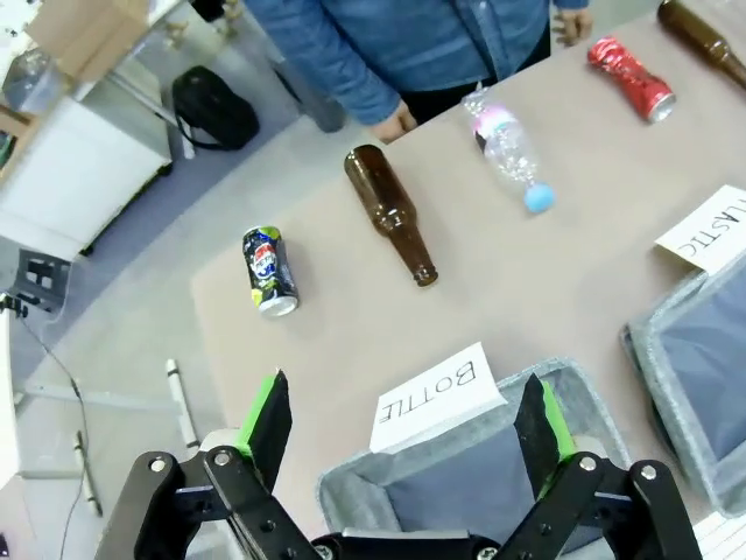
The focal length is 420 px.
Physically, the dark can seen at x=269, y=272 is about 121 mm in length.
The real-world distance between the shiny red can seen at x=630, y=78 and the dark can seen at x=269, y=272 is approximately 518 mm.
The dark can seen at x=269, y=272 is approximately 52 mm in width.
